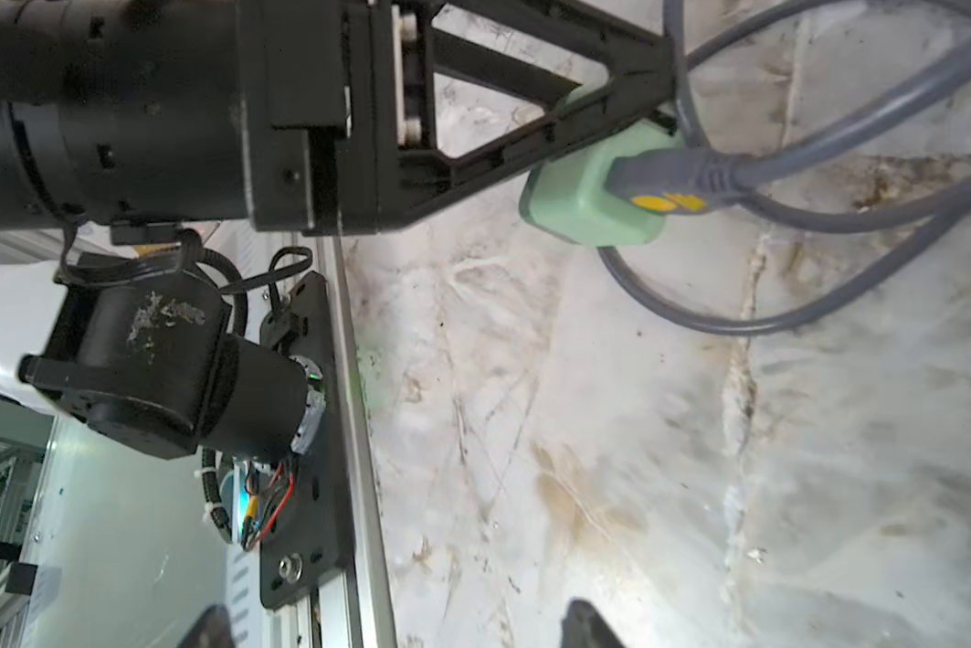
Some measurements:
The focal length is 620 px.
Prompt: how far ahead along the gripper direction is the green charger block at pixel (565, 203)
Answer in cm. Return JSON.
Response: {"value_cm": 8.6}

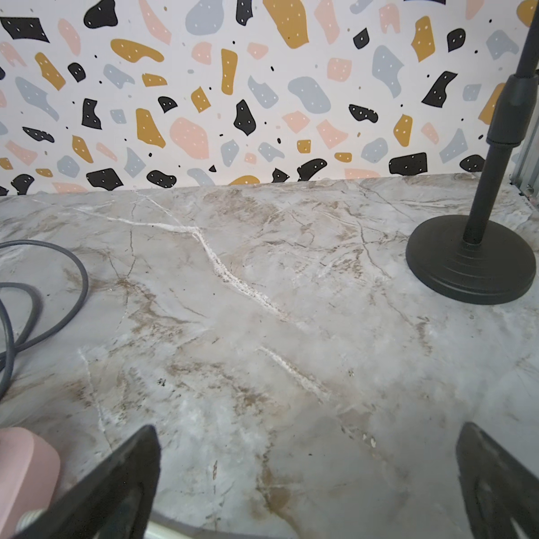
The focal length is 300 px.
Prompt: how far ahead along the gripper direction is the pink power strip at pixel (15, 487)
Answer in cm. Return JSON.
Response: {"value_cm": 3.0}

